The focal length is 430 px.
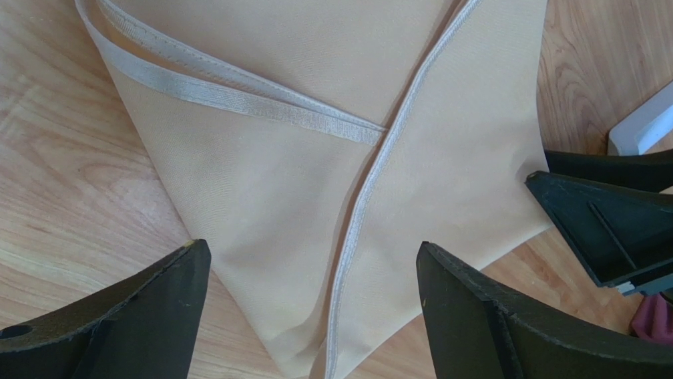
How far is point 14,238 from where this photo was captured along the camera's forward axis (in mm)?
161

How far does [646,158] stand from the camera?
303 mm

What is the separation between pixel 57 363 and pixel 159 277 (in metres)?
0.043

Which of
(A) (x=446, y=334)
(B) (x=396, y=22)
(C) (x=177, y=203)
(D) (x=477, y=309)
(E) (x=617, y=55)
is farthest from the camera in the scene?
(E) (x=617, y=55)

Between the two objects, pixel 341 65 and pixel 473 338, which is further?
pixel 341 65

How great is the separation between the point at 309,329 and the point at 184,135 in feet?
0.466

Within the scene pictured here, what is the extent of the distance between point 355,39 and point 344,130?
44 millimetres

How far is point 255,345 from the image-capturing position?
0.827 ft

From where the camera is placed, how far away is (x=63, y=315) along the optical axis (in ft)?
0.261

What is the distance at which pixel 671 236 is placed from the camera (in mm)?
263

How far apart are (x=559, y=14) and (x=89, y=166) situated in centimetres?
28.6

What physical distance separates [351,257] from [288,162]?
0.256 ft

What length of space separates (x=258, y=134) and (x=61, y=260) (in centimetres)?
9.9

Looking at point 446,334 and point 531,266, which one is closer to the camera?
point 446,334

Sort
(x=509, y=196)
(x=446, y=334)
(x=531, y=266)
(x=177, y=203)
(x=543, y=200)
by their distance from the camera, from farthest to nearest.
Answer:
(x=531, y=266)
(x=509, y=196)
(x=543, y=200)
(x=177, y=203)
(x=446, y=334)

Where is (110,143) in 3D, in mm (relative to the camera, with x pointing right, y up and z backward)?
(-90, 18, -167)

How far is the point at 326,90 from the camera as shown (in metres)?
0.211

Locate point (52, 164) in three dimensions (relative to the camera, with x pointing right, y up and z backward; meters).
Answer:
(-0.108, 0.009, -0.159)

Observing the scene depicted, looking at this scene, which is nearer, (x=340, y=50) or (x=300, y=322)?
(x=340, y=50)

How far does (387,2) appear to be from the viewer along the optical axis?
21.1 cm

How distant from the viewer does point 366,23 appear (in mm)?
209

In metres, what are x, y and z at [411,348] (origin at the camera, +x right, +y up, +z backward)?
(0.059, -0.126, -0.344)

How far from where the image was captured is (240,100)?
186 mm
